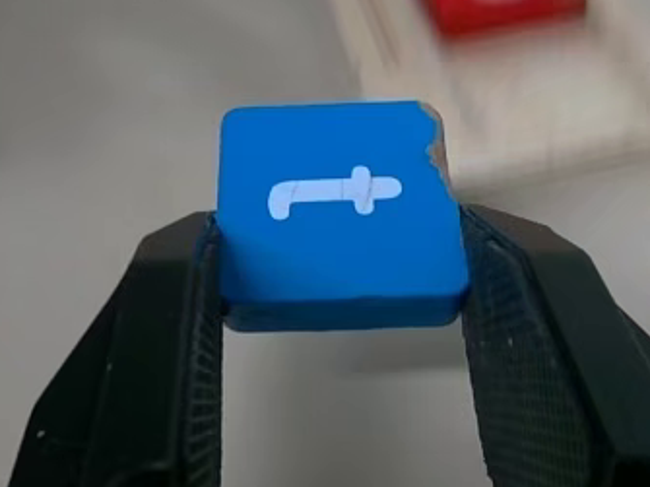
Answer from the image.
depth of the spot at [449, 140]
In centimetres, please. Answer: 13.6 cm
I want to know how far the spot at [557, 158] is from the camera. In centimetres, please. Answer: 13.3 cm
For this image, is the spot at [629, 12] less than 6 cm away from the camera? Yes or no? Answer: No
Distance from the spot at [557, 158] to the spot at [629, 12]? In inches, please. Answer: 1.5 in
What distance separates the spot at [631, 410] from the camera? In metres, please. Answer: 0.065 m
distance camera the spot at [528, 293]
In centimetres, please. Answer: 7.5 cm
